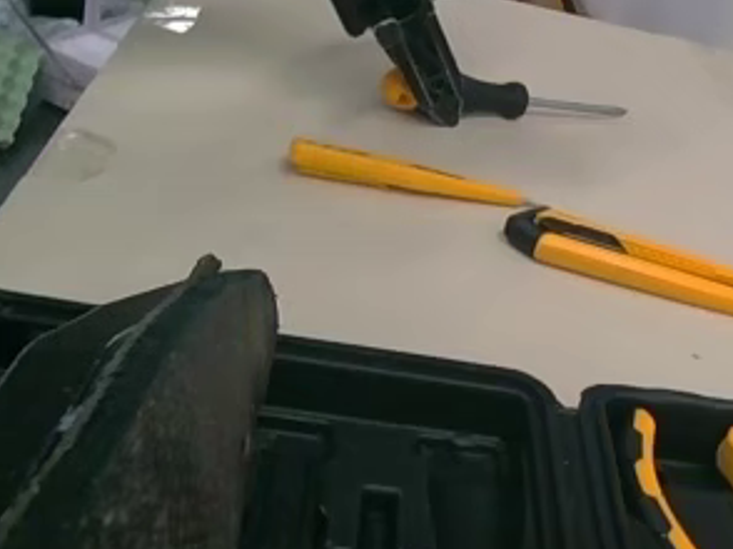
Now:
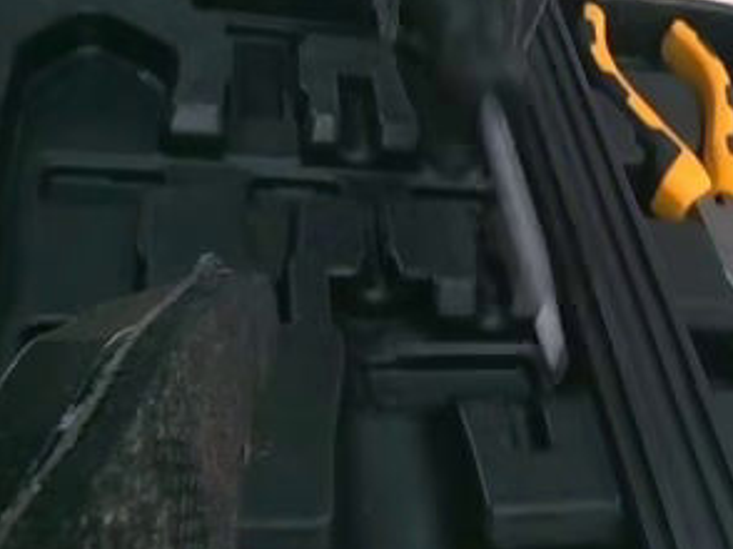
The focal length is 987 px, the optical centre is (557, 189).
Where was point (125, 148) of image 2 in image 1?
out of view
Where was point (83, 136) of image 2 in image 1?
out of view
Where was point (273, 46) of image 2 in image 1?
[306, 446]
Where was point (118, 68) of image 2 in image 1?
hidden
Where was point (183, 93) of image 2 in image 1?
hidden
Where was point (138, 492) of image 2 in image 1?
on the gripper
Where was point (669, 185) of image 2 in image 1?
out of view
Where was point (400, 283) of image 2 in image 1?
out of view
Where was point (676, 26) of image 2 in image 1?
out of view
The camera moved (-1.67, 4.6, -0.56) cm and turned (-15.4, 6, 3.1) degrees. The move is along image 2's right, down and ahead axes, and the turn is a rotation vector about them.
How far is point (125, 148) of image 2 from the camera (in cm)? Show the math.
Match in image 1: out of view, so can't triangulate
Depth by eye ≈ 25.5 cm
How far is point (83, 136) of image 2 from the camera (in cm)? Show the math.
Match in image 1: out of view, so can't triangulate
Depth by eye ≈ 25.3 cm
